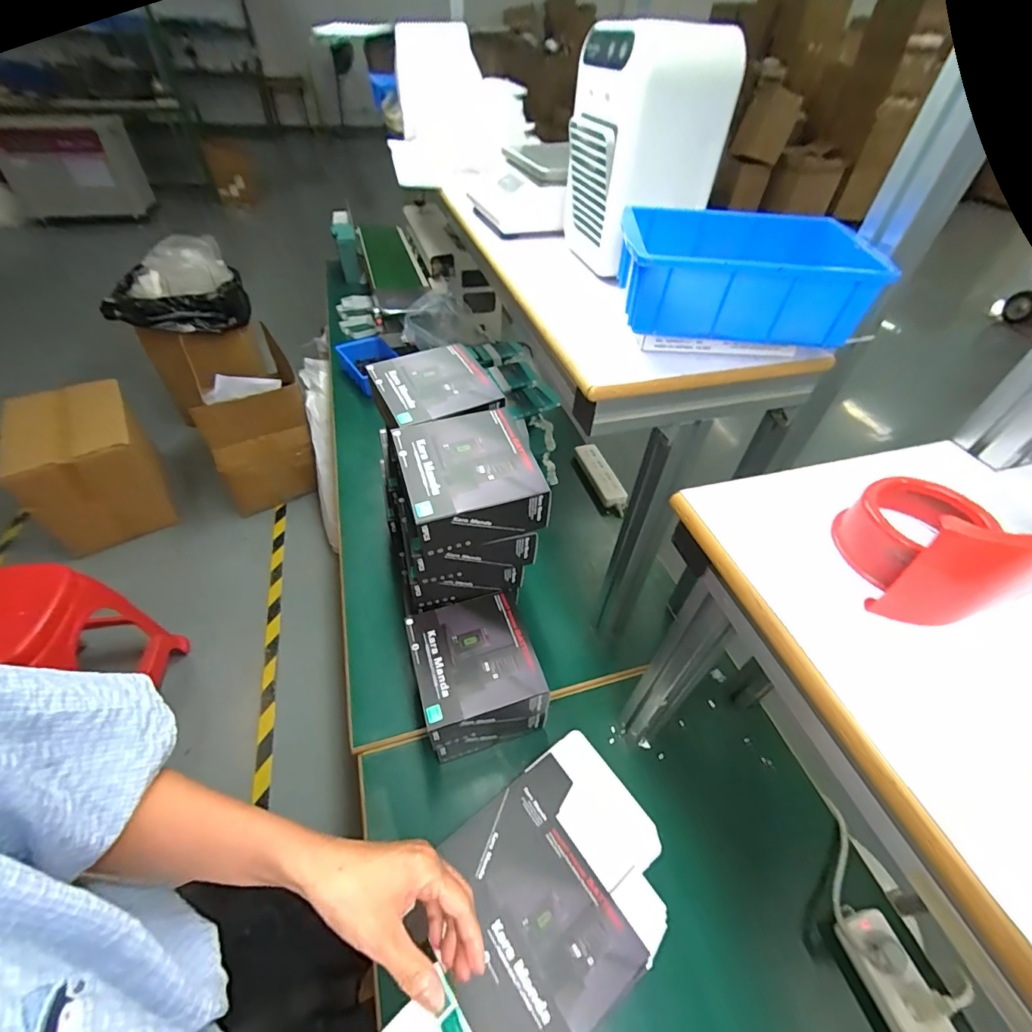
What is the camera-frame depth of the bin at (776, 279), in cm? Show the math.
Edge pixels: (619, 261), (895, 281)
Actual span parallel to the image plane ≈ 25.0 cm
Span in the image = √((895 − 619)² + (281 − 261)²) = 277 px
Focal length ≈ 460 px
Depth = focal length × actual span / span in the image = 460 × 25.0 / 277 = 41.5 cm
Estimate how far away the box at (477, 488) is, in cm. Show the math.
Edge pixels: (398, 515), (550, 487)
Actual span parallel to the image plane ≈ 19.4 cm
Span in the image = √((550 − 398)² + (515 − 487)²) = 155 px
Depth = focal length × actual span / span in the image = 460 × 19.4 / 155 = 57.6 cm
